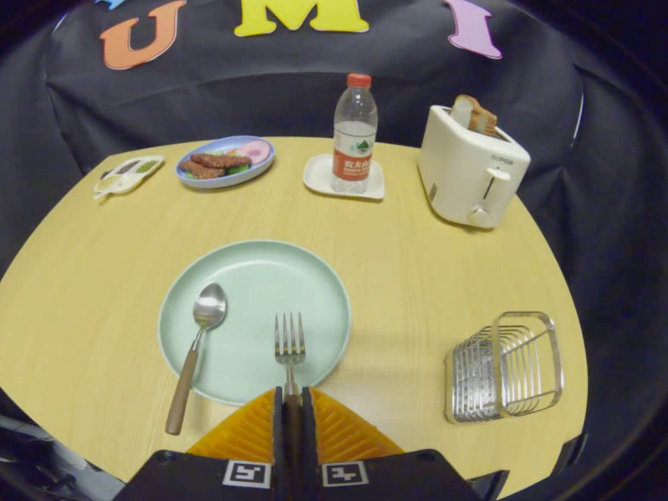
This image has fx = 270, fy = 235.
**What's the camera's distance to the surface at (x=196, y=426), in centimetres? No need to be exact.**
18 centimetres

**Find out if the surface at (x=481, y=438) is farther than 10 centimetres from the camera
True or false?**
True

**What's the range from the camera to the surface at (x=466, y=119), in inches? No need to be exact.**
14 inches

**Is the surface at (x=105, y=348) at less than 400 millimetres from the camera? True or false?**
True

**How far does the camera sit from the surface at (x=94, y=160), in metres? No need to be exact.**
0.65 metres

